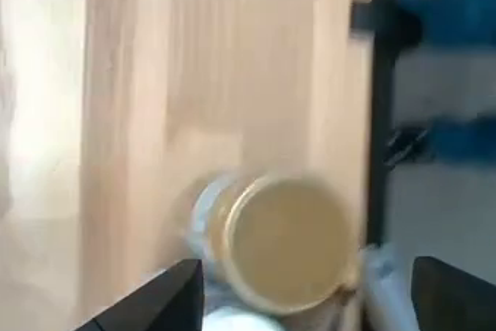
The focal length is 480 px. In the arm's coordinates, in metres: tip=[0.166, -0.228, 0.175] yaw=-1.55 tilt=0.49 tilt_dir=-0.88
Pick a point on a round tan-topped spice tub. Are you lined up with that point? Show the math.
Round tan-topped spice tub: pixel (272, 237)
Where the gripper would land: (156, 217)
Gap right in the image ≈ 0.025 m
Gap up in the image ≈ 0.000 m
Image right, in the arm's axes = (cos(yaw), sin(yaw)) = (cos(-1.55), sin(-1.55)) = (0.021, -1.000)
Image up, in the arm's axes = (-sin(yaw), cos(yaw)) = (1.000, 0.021)
Move = gap right × image right + gap up × image up = 0.025 × (0.021, -1.000) + 0.000 × (1.000, 0.021) = (0.001, -0.025) m
Target = tip + move = (0.166, -0.228) + (0.001, -0.025) = (0.167, -0.253) m
Length of the move = √(0.001² + (-0.025)²) = 0.025 m
Lined up (within 0.02 m)? 0.025 ≥ 0.02, so no
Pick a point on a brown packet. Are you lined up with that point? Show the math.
Brown packet: pixel (310, 327)
Where the gripper would land: (156, 217)
Gap right in the image ≈ 0.043 m
Gap up in the image ≈ -0.038 m
Image right, in the arm's axes = (cos(yaw), sin(yaw)) = (cos(-1.55), sin(-1.55)) = (0.021, -1.000)
Image up, in the arm's axes = (-sin(yaw), cos(yaw)) = (1.000, 0.021)
Move = gap right × image right + gap up × image up = 0.043 × (0.021, -1.000) + (-0.038) × (1.000, 0.021) = (-0.037, -0.044) m
Target = tip + move = (0.166, -0.228) + (-0.037, -0.044) = (0.129, -0.272) m
Length of the move = √((-0.037)² + (-0.044)²) = 0.057 m
Lined up (within 0.02 m)? 0.057 ≥ 0.02, so no
